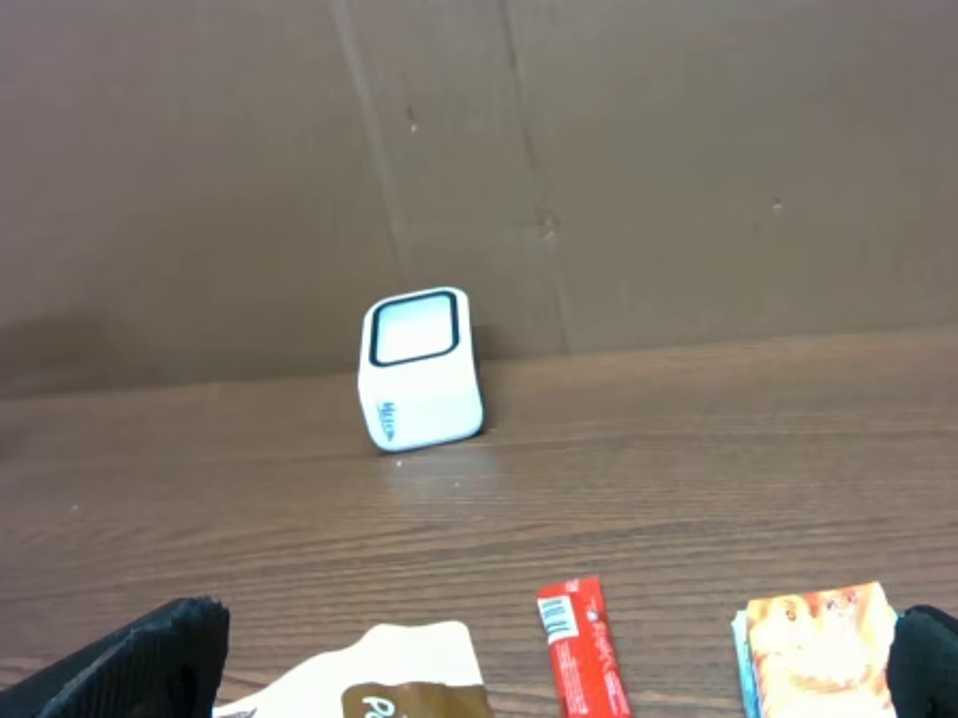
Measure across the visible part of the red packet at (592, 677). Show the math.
Actual size ≈ 2.6 cm
Edge pixels: (558, 685), (617, 673)
Size in pixels = √((617 − 558)² + (685 − 673)²) = 60 px
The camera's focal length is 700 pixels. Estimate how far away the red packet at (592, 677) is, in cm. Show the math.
Depth = focal length × actual size / size in pixels = 700 × 2.6 / 60 = 30.3 cm
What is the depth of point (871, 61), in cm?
49.2
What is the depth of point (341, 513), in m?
0.47
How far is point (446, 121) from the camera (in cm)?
58.0
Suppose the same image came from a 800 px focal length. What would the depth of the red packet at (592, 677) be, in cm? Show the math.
Depth = focal length × actual size / size in pixels = 800 × 2.6 / 60 = 34.7 cm
